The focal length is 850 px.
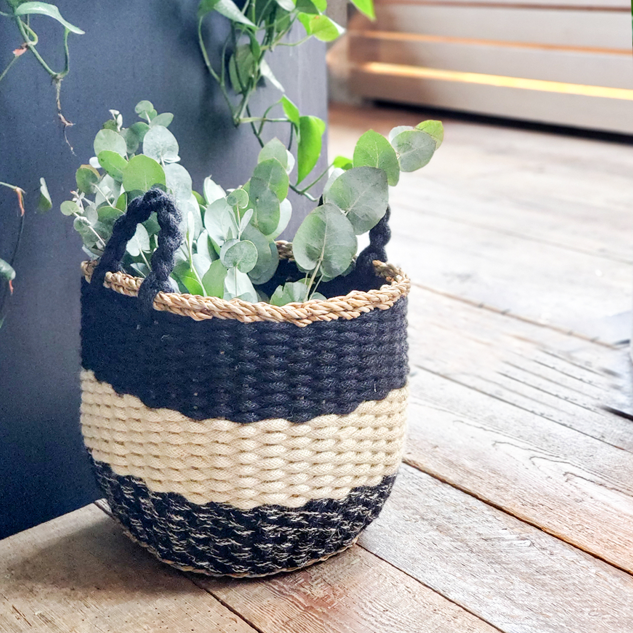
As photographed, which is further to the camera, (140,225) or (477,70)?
(477,70)

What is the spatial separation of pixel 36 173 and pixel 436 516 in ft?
1.78

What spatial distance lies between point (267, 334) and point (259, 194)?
16cm

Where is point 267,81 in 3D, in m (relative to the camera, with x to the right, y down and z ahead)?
(-0.06, -0.28, 1.02)

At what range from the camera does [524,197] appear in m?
2.39

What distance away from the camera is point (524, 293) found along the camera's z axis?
1.63 metres

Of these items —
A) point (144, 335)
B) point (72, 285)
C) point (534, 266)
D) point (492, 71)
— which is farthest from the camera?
point (492, 71)

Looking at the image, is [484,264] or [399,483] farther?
[484,264]

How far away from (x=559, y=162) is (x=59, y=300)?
229cm

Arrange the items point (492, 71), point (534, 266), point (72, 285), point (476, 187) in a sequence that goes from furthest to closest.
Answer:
point (492, 71) → point (476, 187) → point (534, 266) → point (72, 285)

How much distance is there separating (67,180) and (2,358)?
19 centimetres

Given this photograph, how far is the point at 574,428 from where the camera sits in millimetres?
1102

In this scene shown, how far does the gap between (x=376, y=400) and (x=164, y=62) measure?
44 cm

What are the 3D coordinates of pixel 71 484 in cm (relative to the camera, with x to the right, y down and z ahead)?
(-27, 18, 92)

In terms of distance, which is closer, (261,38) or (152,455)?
(152,455)

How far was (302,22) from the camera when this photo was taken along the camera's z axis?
3.13 ft

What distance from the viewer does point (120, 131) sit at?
83cm

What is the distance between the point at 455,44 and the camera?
12.6ft

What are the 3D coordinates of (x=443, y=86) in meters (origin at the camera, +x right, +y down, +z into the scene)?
(0.58, -1.04, 3.86)

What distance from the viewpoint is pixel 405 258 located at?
6.10 ft

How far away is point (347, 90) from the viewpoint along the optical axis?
432 centimetres

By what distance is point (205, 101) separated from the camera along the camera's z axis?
3.15 feet

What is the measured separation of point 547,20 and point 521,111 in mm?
389
